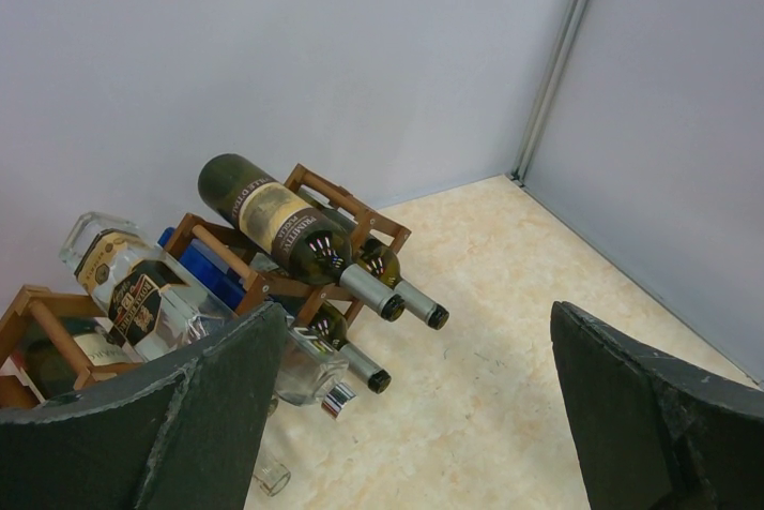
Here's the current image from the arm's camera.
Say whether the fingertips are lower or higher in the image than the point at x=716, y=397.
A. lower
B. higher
B
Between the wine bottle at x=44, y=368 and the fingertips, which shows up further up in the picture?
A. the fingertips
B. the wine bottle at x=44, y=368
A
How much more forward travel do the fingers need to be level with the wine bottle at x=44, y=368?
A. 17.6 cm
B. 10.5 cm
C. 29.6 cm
B
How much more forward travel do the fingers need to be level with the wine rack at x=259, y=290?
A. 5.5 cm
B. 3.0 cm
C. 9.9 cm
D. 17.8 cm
D
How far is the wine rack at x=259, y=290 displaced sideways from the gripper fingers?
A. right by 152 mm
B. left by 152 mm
B
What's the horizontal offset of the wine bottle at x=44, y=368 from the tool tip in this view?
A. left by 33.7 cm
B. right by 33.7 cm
A
